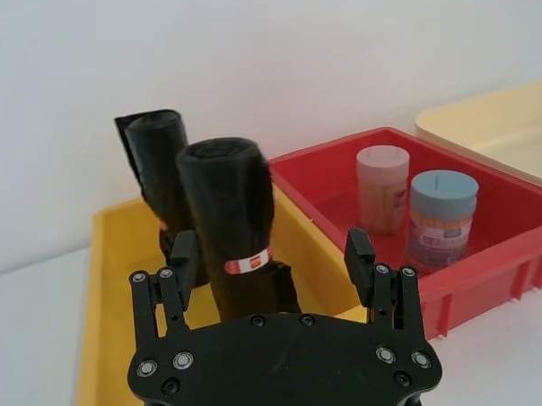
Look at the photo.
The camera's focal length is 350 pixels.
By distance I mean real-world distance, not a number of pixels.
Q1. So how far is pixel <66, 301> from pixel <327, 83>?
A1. Looks like 39.5 cm.

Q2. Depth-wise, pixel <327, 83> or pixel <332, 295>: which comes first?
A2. Closer: pixel <332, 295>

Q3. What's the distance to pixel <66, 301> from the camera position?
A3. Its depth is about 36.5 cm.

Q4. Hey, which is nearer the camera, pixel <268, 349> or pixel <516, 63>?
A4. Pixel <268, 349> sits closer.

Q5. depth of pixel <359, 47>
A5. 45.1 cm.

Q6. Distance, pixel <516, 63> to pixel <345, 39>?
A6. Somewhere around 34.0 cm.

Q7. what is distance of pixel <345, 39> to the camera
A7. That's 43.8 cm.

